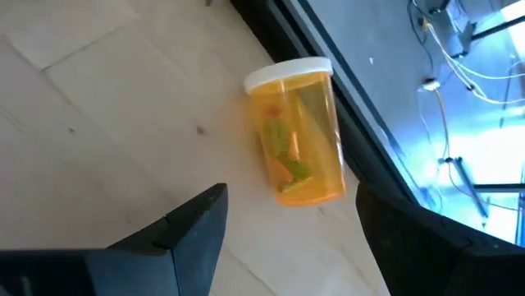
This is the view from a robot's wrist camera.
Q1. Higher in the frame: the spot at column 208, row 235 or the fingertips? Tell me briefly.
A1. In the frame, the fingertips appear higher than the spot at column 208, row 235.

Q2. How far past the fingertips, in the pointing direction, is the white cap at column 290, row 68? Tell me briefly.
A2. 31 mm ahead.

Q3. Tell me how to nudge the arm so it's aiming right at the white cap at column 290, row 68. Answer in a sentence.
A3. Jog 2 mm to the right and 49 mm up.

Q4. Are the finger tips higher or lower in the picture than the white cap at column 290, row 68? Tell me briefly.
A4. In the picture, the finger tips appear lower than the white cap at column 290, row 68.

